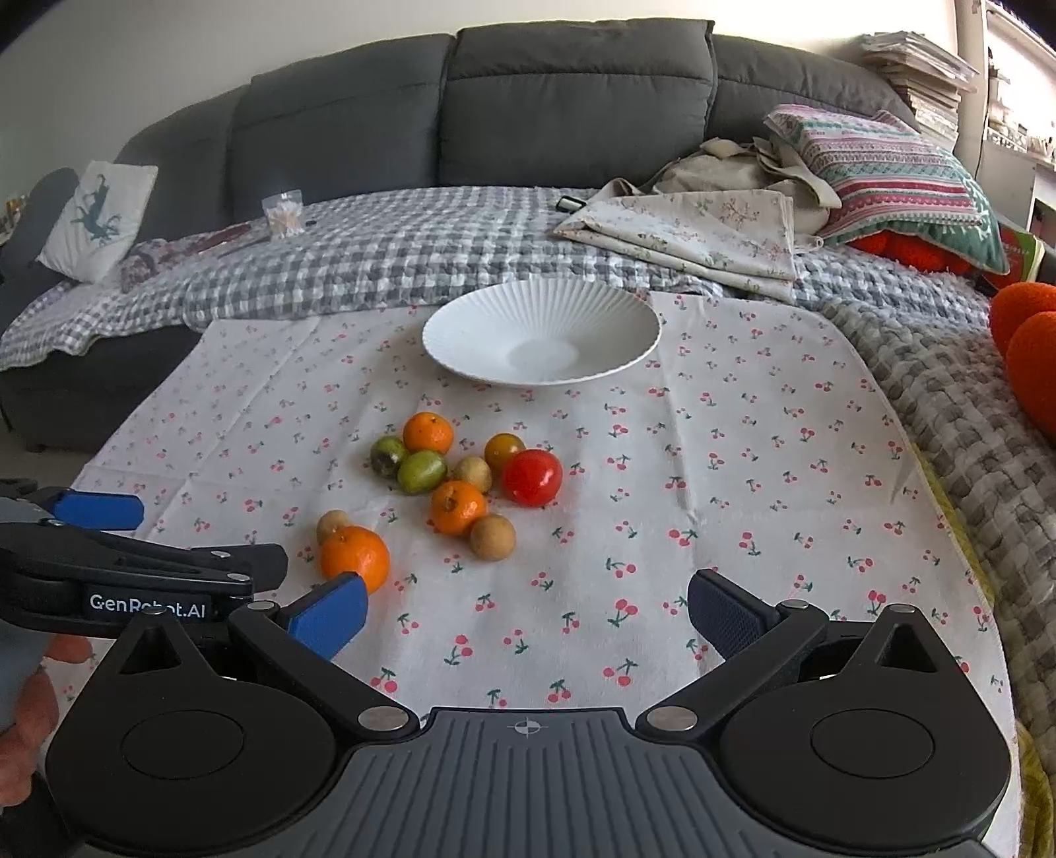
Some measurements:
> For a 7 cm opening, is the red tomato at 533,472 narrow enough?
yes
> Based on this photo, what's the distance between the grey checked quilt at 397,248 and the red tomato at 533,472, in centimeters? Digits only.
42.3
